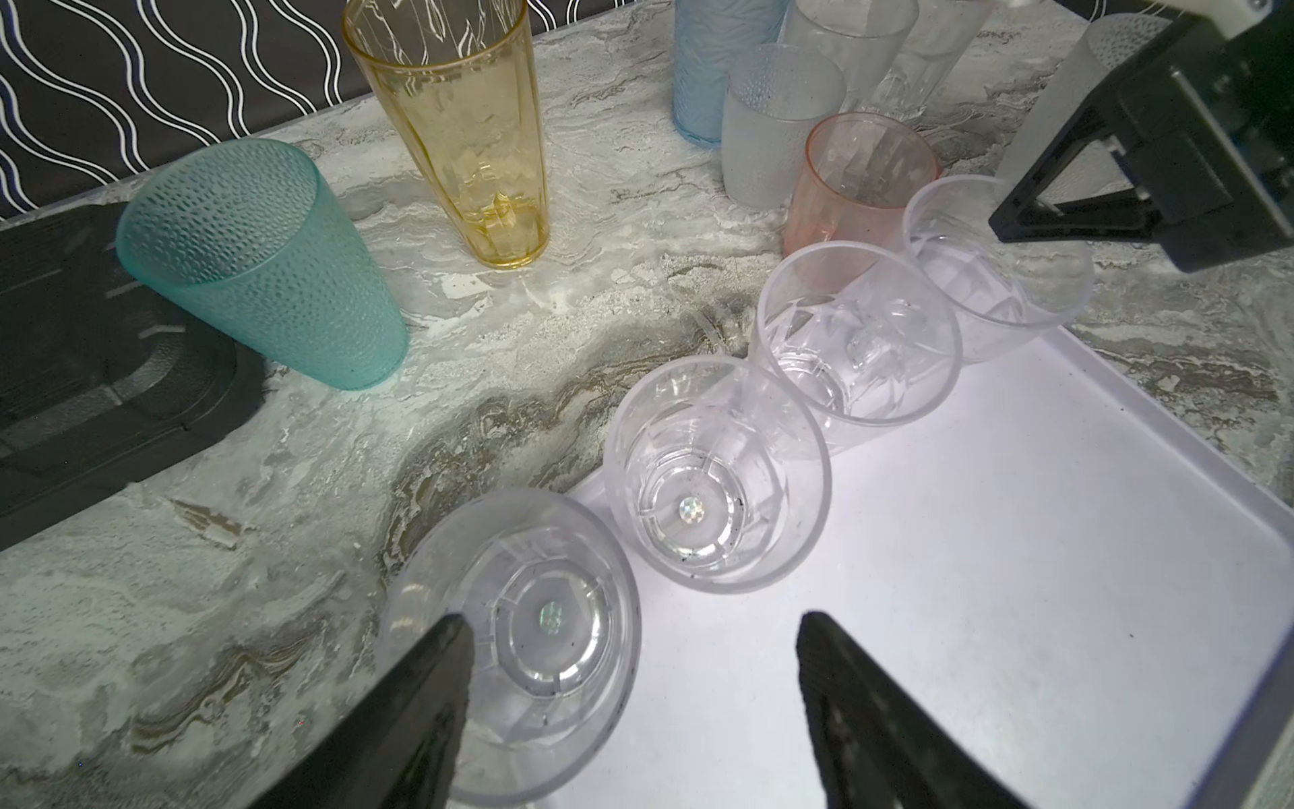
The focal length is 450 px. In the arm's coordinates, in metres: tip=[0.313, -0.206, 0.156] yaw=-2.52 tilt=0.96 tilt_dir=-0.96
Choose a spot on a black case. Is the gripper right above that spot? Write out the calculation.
Black case: pixel (128, 385)
Spot straight below the gripper: (635, 638)
Error right in the picture ~ -0.236 m
Error up in the picture ~ 0.099 m
Picture right, in the arm's axes = (cos(yaw), sin(yaw)) = (cos(-2.52), sin(-2.52)) = (-0.813, -0.582)
Picture up, in the arm's axes = (-sin(yaw), cos(yaw)) = (0.582, -0.813)
Move = error right * picture right + error up * picture up = -0.236 * (-0.813, -0.582) + 0.099 * (0.582, -0.813) = (0.249, 0.057) m
Target = tip + move = (0.313, -0.206) + (0.249, 0.057) = (0.562, -0.149) m
Length of the move = sqrt(0.249**2 + 0.057**2) = 0.255 m
Lined up (within 0.02 m)? 0.255 >= 0.02, so no
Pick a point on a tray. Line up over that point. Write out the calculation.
Tray: pixel (1053, 560)
Spot straight below the gripper: (635, 638)
Error right in the picture ~ 0.218 m
Error up in the picture ~ 0.032 m
Picture right, in the arm's axes = (cos(yaw), sin(yaw)) = (cos(-2.52), sin(-2.52)) = (-0.813, -0.582)
Picture up, in the arm's axes = (-sin(yaw), cos(yaw)) = (0.582, -0.813)
Move = error right * picture right + error up * picture up = 0.218 * (-0.813, -0.582) + 0.032 * (0.582, -0.813) = (-0.159, -0.153) m
Target = tip + move = (0.313, -0.206) + (-0.159, -0.153) = (0.154, -0.359) m
Length of the move = sqrt((-0.159)**2 + (-0.153)**2) = 0.221 m
Lined up already (within 0.02 m)? 0.221 >= 0.02, so no
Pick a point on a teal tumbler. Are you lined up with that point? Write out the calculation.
Teal tumbler: pixel (236, 231)
Spot straight below the gripper: (635, 638)
Error right in the picture ~ -0.195 m
Error up in the picture ~ 0.166 m
Picture right, in the arm's axes = (cos(yaw), sin(yaw)) = (cos(-2.52), sin(-2.52)) = (-0.813, -0.582)
Picture up, in the arm's axes = (-sin(yaw), cos(yaw)) = (0.582, -0.813)
Move = error right * picture right + error up * picture up = -0.195 * (-0.813, -0.582) + 0.166 * (0.582, -0.813) = (0.255, -0.021) m
Target = tip + move = (0.313, -0.206) + (0.255, -0.021) = (0.568, -0.227) m
Length of the move = sqrt(0.255**2 + (-0.021)**2) = 0.256 m
Lined up (within 0.02 m)? 0.256 >= 0.02, so no
